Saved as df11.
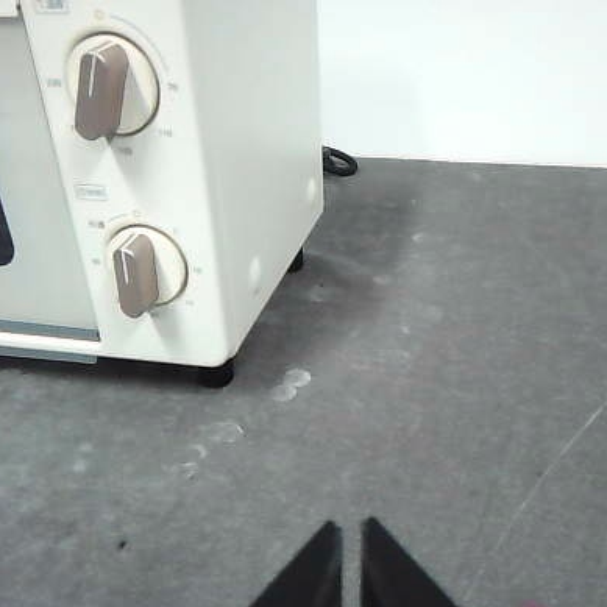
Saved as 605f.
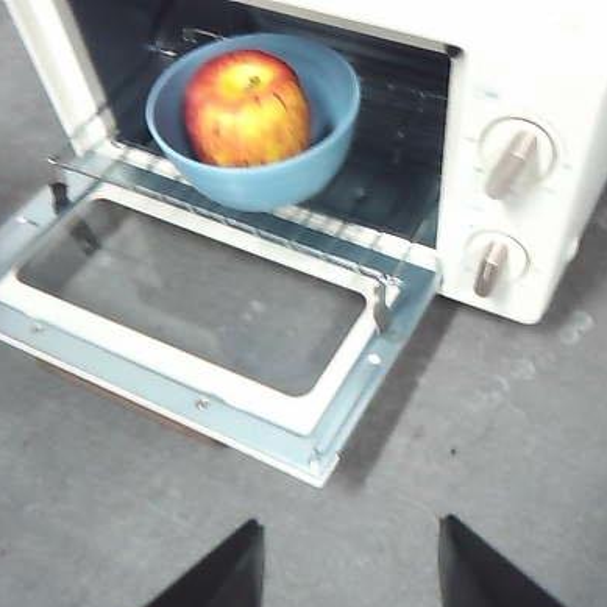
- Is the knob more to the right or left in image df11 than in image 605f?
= left
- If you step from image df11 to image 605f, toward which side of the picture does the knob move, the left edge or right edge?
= right edge
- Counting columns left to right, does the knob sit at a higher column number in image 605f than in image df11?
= yes
